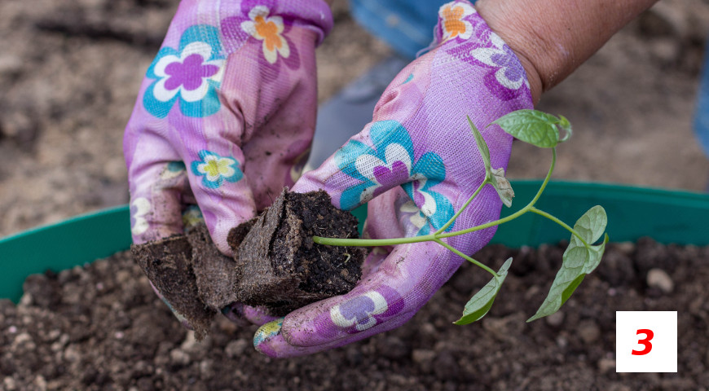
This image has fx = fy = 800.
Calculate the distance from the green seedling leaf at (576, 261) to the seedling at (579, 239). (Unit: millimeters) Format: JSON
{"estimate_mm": 12}
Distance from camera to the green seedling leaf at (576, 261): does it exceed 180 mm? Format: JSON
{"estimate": true}
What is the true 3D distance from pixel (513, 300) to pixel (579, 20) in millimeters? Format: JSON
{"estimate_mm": 204}
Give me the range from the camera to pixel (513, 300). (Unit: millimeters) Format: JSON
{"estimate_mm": 572}
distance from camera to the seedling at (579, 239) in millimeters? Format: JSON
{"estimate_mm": 382}
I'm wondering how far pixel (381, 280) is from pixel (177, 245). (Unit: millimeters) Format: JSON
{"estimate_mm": 122}
